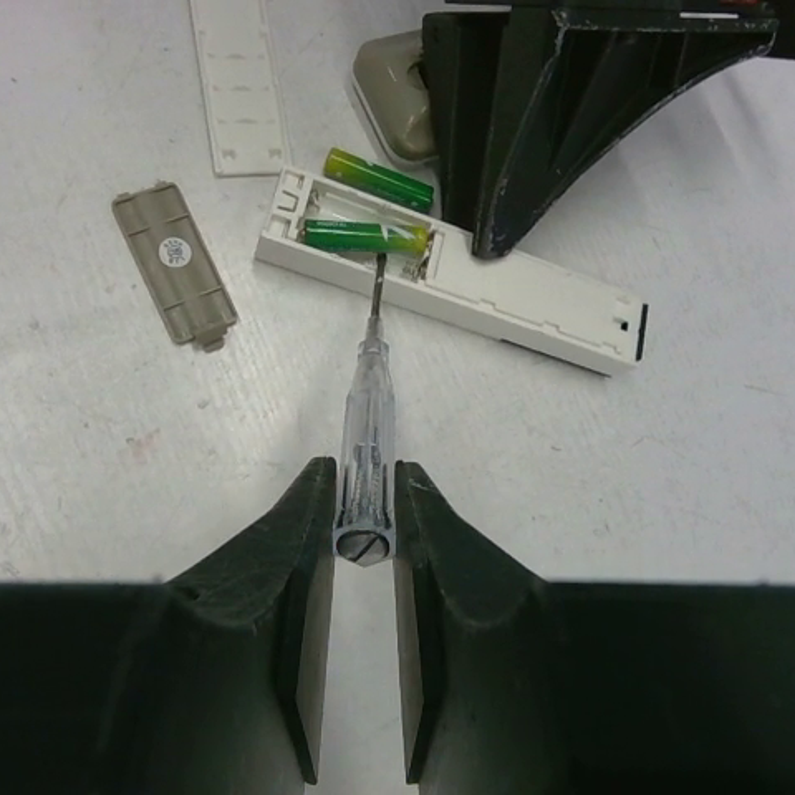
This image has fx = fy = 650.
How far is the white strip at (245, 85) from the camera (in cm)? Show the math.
True span ~ 2.7 cm
Endpoints: (204, 92), (274, 81)
Span in the image = sqrt((274 - 204)**2 + (92 - 81)**2) = 71 px
Distance from the camera = focal length * true span / span in the image = 650 * 2.7 / 71 = 24.7 cm
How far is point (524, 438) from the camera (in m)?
0.253
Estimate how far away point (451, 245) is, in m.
0.236
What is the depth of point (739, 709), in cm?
3.0
